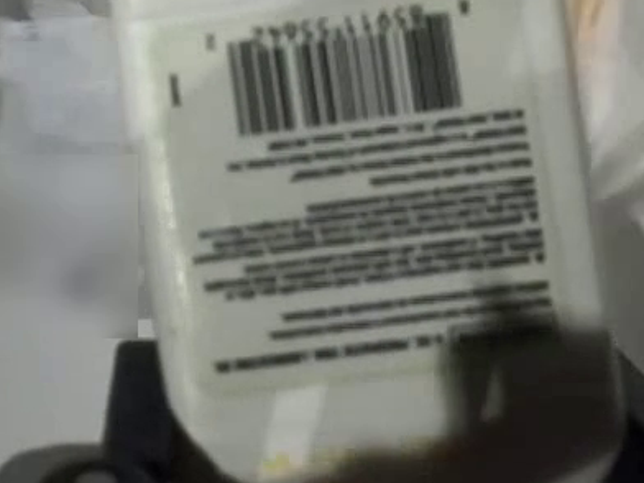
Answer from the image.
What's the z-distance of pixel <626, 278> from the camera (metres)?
0.360 m.
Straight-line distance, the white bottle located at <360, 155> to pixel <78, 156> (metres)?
0.284 m.
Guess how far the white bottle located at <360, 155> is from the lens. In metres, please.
0.146 m.
